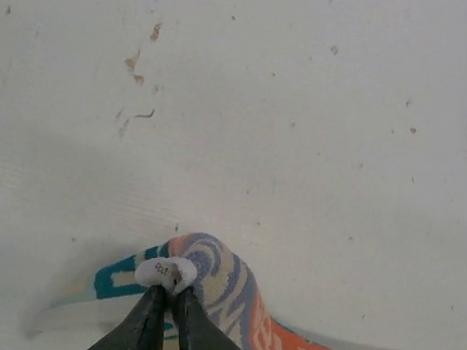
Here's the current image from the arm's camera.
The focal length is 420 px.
Looking at this photo, what's the depth of the towel seen at (276, 338), in cm? Number only. If it isn't there, say "N/A".
Answer:
33.3
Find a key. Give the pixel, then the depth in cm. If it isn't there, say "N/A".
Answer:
N/A
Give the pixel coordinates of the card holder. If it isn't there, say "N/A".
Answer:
N/A
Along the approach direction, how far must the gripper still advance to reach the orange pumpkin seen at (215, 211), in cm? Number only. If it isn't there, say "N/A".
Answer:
N/A
